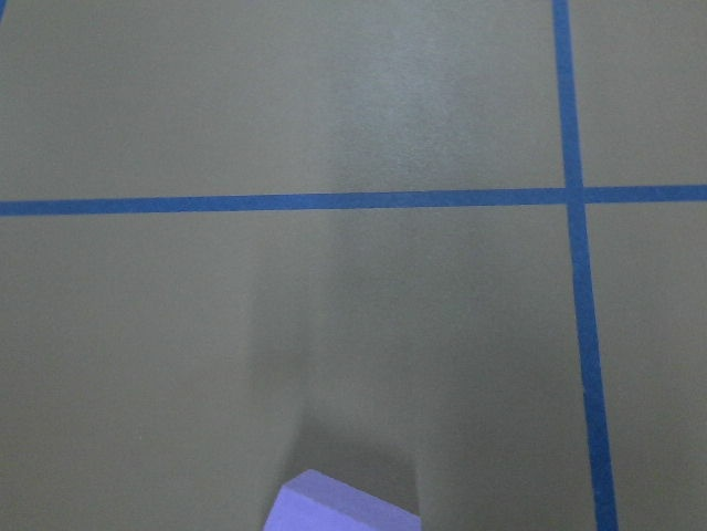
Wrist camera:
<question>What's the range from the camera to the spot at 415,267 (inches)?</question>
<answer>11.3 in</answer>
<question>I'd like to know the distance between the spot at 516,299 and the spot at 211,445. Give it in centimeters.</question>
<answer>18.2 cm</answer>
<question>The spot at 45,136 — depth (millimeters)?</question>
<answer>337 mm</answer>
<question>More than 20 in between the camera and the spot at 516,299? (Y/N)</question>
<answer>N</answer>
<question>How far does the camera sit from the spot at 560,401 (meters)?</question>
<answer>0.262 m</answer>
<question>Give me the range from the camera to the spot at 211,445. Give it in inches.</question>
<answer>10.8 in</answer>
